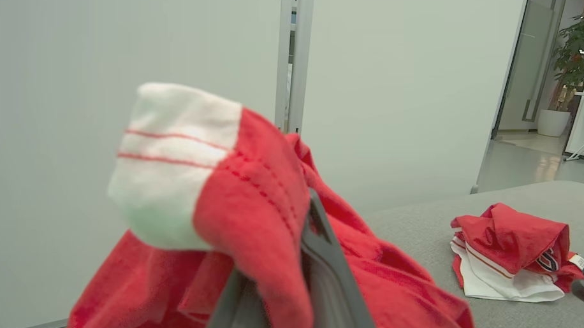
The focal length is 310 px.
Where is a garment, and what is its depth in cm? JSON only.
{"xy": [512, 265], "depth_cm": 43.1}
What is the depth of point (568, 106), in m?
4.148
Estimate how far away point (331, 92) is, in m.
0.856
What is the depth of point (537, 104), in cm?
437.6
